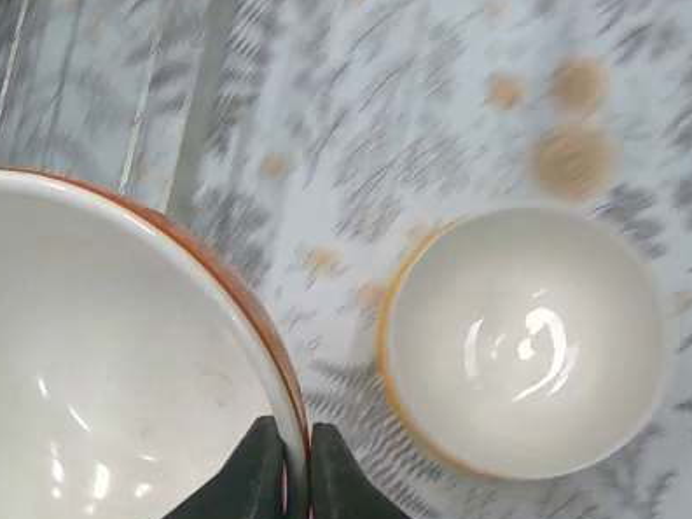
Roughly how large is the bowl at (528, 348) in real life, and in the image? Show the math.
True size: about 12.7 cm
Opposite edges: (378, 343), (670, 343)
Apparent size = 670 - 378 = 292 px
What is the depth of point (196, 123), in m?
0.400
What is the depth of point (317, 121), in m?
0.388
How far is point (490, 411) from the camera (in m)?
0.339
